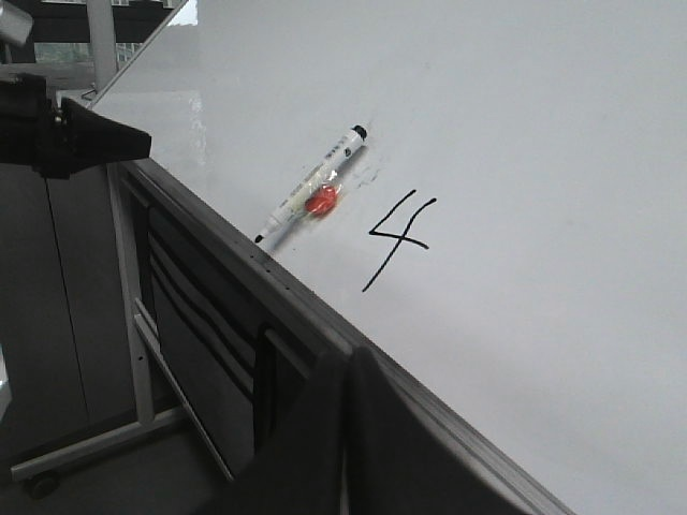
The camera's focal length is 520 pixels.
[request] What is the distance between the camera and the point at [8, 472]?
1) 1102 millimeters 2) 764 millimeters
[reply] 1
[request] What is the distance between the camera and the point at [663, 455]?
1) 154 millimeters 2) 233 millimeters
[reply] 2
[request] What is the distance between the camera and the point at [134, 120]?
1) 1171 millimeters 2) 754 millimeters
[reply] 2
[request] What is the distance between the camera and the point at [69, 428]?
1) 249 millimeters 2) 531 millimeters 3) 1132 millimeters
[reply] 3
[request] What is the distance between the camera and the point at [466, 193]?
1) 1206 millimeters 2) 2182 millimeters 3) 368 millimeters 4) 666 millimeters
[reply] 3
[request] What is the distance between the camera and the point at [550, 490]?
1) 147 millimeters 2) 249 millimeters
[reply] 2
